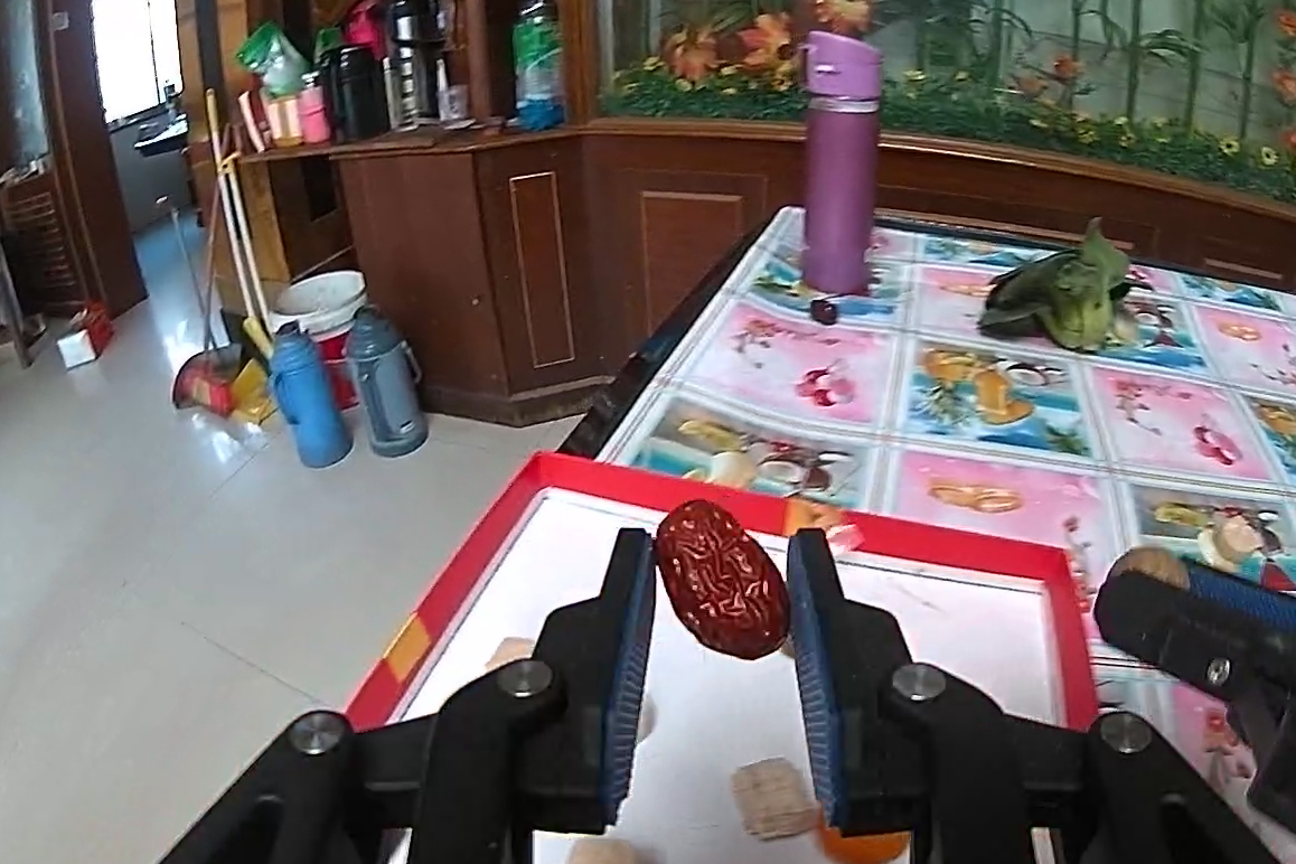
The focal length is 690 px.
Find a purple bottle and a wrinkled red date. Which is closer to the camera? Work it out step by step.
Purple bottle: pixel (844, 77), depth ≈ 49.4 cm
Wrinkled red date: pixel (725, 588), depth ≈ 11.0 cm
Compare the depths: 11.0 < 49.4
Closer: wrinkled red date
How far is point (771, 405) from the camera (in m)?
0.436
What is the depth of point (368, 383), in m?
1.479
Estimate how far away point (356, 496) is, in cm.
143.3
